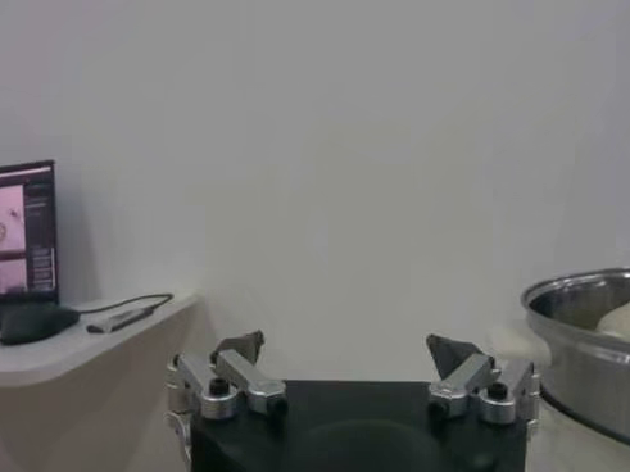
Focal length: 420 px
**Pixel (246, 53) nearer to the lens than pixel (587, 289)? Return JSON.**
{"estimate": false}

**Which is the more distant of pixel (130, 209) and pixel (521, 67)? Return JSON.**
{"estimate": "pixel (130, 209)"}

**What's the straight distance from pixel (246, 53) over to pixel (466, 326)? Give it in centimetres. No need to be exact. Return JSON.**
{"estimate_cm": 57}

